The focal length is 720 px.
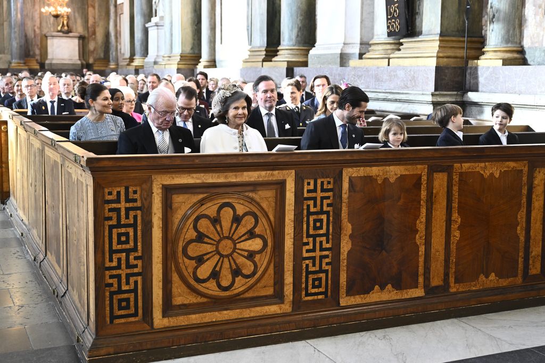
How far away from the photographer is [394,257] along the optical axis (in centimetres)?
456

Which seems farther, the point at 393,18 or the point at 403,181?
the point at 393,18

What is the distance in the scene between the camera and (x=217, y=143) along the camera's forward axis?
5.05 metres

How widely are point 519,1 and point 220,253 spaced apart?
740 centimetres

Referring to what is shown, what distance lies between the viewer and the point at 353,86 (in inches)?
213

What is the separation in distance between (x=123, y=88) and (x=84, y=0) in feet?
86.2

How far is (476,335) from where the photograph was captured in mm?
4461

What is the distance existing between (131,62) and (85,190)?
939 inches

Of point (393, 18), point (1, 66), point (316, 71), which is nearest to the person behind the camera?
point (393, 18)

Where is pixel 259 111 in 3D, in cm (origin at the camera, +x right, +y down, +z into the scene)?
(-12, -67, 695)

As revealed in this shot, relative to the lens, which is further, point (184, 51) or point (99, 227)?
point (184, 51)

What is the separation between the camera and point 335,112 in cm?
554

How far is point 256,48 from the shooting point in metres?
16.3

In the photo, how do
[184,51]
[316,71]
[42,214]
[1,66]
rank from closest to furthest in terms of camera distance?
[42,214], [316,71], [184,51], [1,66]

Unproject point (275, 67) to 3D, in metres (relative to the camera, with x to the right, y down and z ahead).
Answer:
(0.07, -2.33, 14.76)

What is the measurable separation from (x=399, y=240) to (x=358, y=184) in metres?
0.47

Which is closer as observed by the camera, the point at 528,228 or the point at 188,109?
the point at 528,228

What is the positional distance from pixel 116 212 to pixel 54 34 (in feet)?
100

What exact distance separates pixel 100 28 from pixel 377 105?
2304 cm

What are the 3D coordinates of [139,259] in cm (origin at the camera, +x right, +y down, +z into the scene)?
(-74, 43, 398)

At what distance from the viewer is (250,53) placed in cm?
1642

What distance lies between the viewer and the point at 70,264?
464 cm

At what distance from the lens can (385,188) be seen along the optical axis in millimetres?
4488
